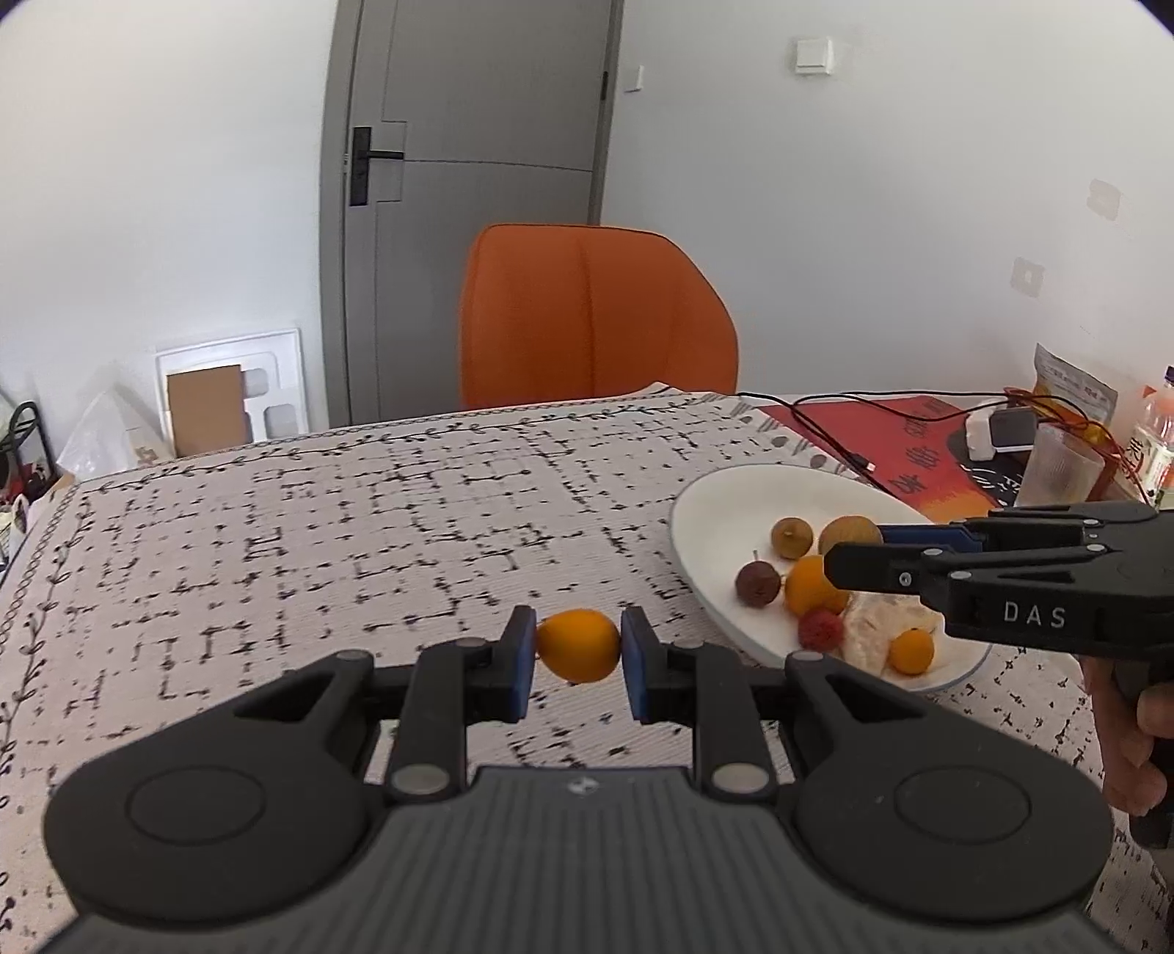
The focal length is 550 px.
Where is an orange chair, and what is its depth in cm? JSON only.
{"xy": [594, 323], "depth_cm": 80.4}
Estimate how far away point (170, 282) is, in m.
1.122
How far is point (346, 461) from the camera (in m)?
0.386
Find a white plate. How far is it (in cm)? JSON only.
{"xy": [704, 514], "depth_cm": 32.0}
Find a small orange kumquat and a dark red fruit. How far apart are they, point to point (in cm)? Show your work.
Small orange kumquat: pixel (579, 644), depth ≈ 13.3 cm
Dark red fruit: pixel (757, 583), depth ≈ 27.6 cm
Difference in the image plane ≈ 9.4 cm
Depth difference = 27.6 - 13.3 = 14.3 cm
Distance = √(difference in the image plane² + depth difference²) = √(9.4² + 14.3²) = 17.1 cm
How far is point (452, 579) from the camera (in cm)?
28.6
